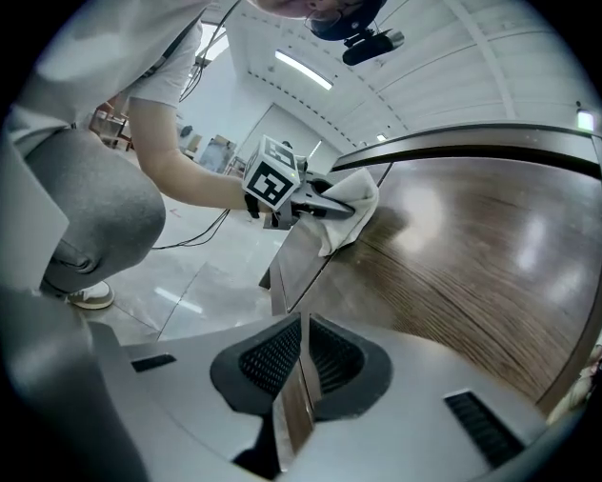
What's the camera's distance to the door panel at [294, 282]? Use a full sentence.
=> In this image, the depth of the door panel at [294, 282] is roughly 431 mm.
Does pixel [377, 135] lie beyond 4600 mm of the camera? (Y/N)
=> N
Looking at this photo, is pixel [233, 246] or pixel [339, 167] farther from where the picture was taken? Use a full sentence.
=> Ranking pixel [233, 246] and pixel [339, 167] by depth, the farther comes out as pixel [233, 246].
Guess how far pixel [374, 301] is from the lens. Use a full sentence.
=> The distance from the camera to pixel [374, 301] is 183 mm.
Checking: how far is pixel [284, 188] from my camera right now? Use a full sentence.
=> Relative to the camera, pixel [284, 188] sits at a depth of 195 mm.
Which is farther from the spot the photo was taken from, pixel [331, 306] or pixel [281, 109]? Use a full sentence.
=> Between pixel [331, 306] and pixel [281, 109], the object deeper in the scene is pixel [281, 109].
